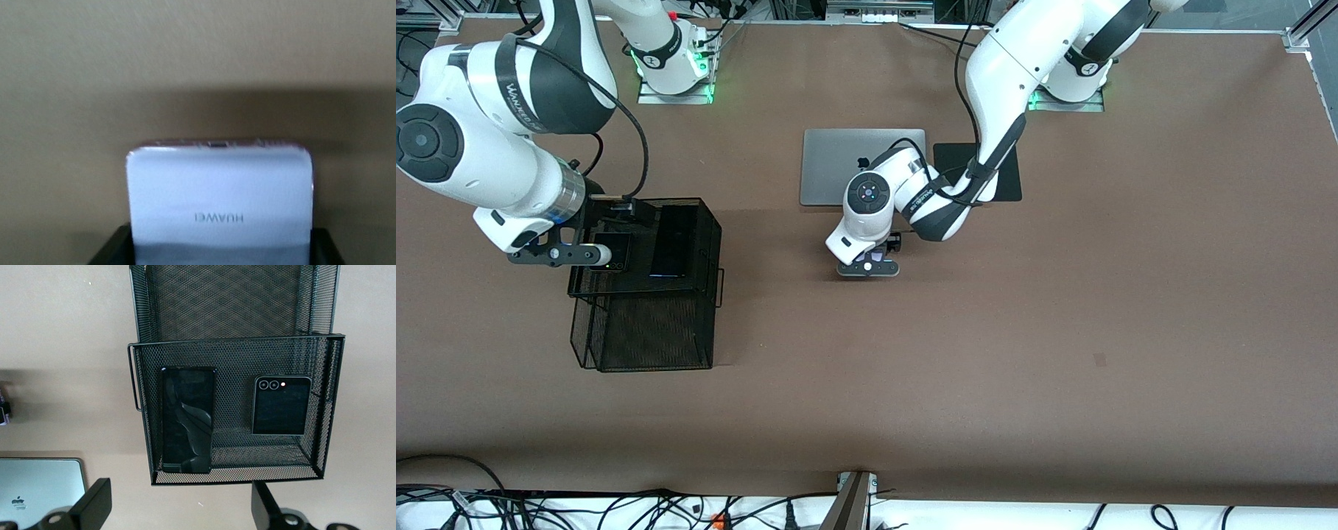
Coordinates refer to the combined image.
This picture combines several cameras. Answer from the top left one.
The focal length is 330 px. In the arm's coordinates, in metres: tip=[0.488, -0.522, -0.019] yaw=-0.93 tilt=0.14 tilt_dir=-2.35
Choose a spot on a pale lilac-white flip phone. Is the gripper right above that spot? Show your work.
Pale lilac-white flip phone: at (220, 224)
Where the gripper would land: (223, 237)
Gap right in the image ≈ 0.001 m
Gap up in the image ≈ 0.023 m
Image right, in the arm's axes = (cos(yaw), sin(yaw)) = (cos(-0.93), sin(-0.93)) = (0.598, -0.802)
Image up, in the arm's axes = (-sin(yaw), cos(yaw)) = (0.802, 0.598)
Move = gap right × image right + gap up × image up = 0.001 × (0.598, -0.802) + 0.023 × (0.802, 0.598) = (0.019, 0.013) m
Goal = tip + move = (0.488, -0.522) + (0.019, 0.013) = (0.507, -0.509) m
Length of the move = √(0.019² + 0.013²) = 0.023 m
Lined up (within 0.02 m)? 0.023 ≥ 0.02, so no
